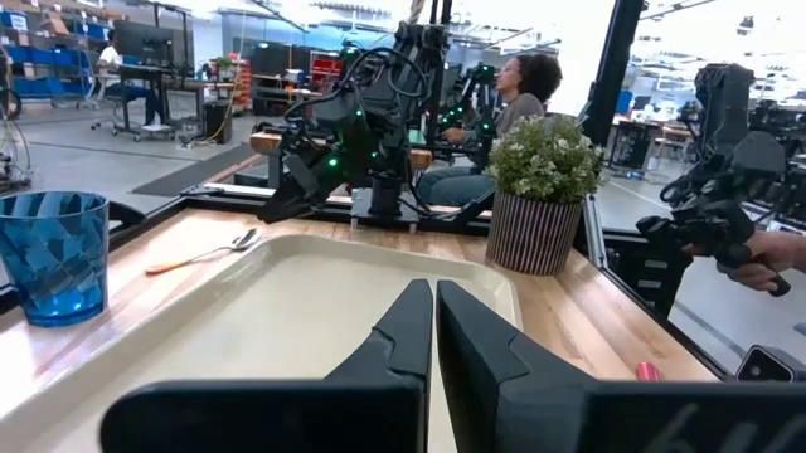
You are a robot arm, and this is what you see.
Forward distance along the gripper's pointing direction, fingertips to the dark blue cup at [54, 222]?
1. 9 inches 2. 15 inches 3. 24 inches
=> 1
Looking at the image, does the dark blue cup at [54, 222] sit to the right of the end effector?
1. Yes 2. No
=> 2
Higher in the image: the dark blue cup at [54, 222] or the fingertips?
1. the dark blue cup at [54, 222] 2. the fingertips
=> 1
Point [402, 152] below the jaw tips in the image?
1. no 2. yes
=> 1
